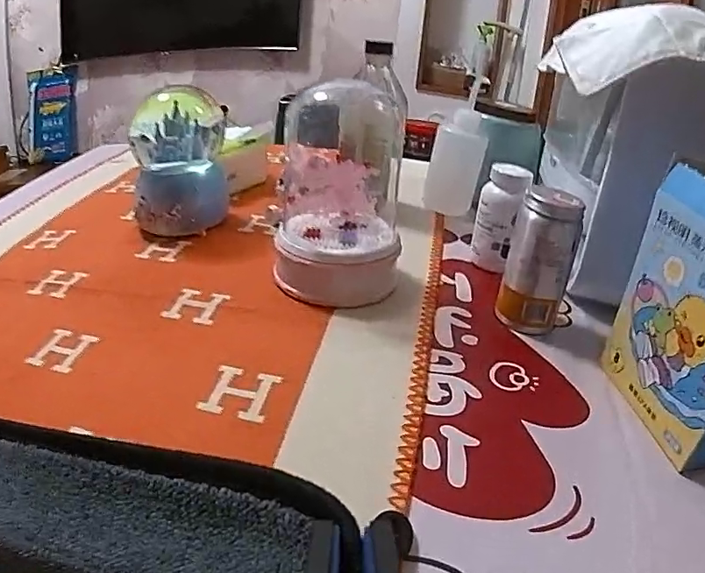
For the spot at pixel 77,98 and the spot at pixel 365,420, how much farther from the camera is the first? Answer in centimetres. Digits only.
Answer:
189.2
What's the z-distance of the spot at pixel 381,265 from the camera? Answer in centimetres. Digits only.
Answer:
43.3
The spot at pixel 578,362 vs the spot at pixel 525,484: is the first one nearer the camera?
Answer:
no
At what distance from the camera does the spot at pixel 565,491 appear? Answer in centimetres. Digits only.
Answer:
27.8
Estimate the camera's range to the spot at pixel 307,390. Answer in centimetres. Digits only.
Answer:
33.8
